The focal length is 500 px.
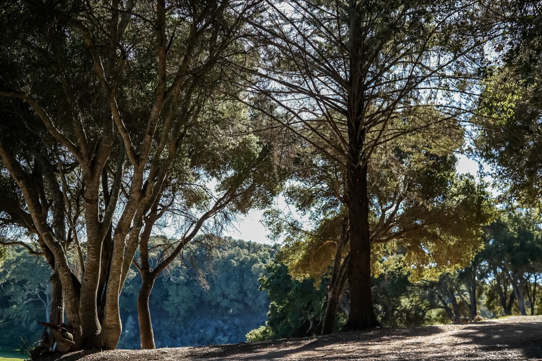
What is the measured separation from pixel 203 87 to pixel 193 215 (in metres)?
6.73

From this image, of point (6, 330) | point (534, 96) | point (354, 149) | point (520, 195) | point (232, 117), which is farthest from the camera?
point (6, 330)

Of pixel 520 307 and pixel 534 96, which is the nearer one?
pixel 534 96

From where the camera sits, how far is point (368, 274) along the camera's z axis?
34.9 ft

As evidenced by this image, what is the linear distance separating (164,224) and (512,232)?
26.2m

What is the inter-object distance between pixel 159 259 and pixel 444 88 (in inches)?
366

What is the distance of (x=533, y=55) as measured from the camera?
7797mm

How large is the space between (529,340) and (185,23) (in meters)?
7.92

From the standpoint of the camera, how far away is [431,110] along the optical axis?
37.0 ft

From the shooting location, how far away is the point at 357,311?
411 inches

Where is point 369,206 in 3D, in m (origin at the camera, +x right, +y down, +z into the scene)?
(3.51, 0.93, 17.64)

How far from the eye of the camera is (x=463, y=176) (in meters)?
17.5

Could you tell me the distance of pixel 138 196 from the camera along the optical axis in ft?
28.9

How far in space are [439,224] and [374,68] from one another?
7299mm

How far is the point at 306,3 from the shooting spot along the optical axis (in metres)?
9.35

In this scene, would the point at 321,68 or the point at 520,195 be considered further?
the point at 520,195

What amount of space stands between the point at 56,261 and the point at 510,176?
1264cm

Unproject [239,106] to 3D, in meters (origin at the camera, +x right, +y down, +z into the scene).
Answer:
(-0.86, -1.98, 13.27)

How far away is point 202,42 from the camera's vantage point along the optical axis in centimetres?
836

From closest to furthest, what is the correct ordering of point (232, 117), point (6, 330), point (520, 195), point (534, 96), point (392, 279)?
1. point (534, 96)
2. point (232, 117)
3. point (520, 195)
4. point (392, 279)
5. point (6, 330)

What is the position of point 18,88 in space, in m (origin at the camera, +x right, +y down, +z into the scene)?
(-4.88, -1.78, 9.59)

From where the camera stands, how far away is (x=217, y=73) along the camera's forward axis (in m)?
9.94

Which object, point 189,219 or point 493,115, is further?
point 189,219
